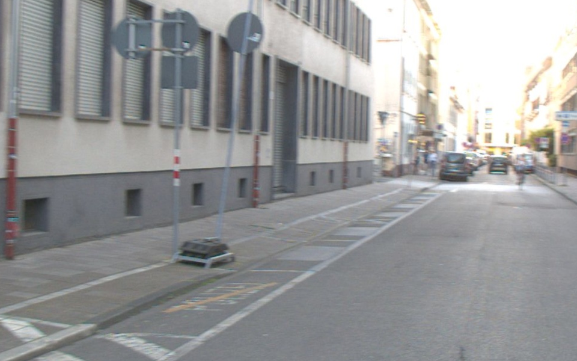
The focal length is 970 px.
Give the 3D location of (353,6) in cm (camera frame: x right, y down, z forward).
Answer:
(272, -691, 4043)

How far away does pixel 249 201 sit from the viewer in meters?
24.4

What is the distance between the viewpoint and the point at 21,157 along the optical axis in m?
12.6

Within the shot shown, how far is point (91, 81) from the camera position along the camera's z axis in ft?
49.4

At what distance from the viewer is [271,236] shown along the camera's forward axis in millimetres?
17534

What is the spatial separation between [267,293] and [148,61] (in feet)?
25.8

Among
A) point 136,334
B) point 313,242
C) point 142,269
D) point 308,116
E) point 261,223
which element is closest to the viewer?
point 136,334

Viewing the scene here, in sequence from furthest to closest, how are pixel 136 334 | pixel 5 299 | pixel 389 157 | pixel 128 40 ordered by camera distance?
1. pixel 389 157
2. pixel 128 40
3. pixel 5 299
4. pixel 136 334

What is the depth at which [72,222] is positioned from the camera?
14.2m

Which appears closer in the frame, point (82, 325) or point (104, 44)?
point (82, 325)

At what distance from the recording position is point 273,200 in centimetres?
2614

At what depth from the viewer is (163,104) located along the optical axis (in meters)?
18.2

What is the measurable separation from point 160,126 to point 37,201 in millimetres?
4545

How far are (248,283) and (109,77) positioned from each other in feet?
18.2

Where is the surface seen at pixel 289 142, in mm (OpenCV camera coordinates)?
(25, -1096, 29773)

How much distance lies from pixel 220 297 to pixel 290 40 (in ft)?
62.4

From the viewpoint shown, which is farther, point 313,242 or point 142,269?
point 313,242

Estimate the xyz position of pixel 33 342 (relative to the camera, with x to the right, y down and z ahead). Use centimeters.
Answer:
(-198, 120, 754)

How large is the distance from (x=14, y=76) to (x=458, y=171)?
52.7 meters

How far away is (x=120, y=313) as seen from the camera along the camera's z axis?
9.19m

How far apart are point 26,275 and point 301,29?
67.0 feet

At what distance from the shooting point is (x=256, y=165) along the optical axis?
24641 mm

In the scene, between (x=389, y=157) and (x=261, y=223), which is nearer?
(x=261, y=223)
